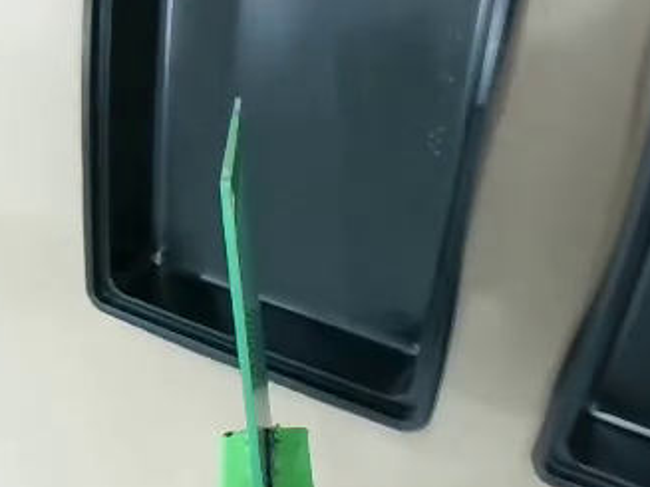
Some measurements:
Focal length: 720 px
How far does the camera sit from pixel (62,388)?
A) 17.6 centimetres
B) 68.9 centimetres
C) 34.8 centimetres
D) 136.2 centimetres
C

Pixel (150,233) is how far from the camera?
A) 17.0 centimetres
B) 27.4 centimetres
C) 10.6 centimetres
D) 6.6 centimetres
B

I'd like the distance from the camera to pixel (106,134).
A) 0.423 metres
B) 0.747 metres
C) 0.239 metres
C

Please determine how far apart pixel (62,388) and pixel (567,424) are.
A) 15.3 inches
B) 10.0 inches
B

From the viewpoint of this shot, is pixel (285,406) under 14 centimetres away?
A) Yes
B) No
B

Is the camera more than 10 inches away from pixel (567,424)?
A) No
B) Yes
A

